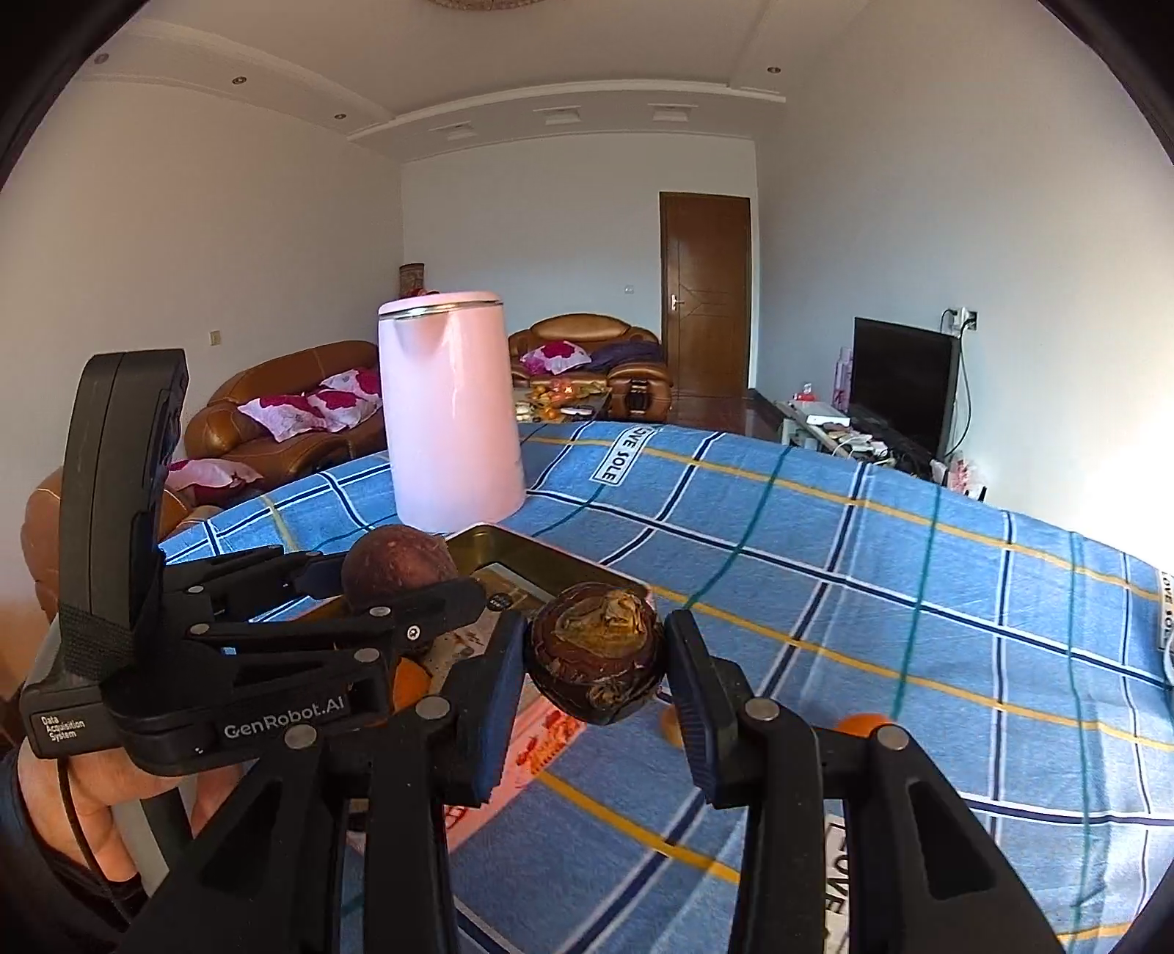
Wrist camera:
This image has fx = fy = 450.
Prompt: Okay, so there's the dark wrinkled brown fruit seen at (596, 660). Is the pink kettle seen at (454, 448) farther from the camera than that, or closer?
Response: farther

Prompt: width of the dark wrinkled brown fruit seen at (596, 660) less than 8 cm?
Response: yes

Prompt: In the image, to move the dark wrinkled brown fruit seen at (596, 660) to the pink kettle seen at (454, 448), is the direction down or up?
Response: up

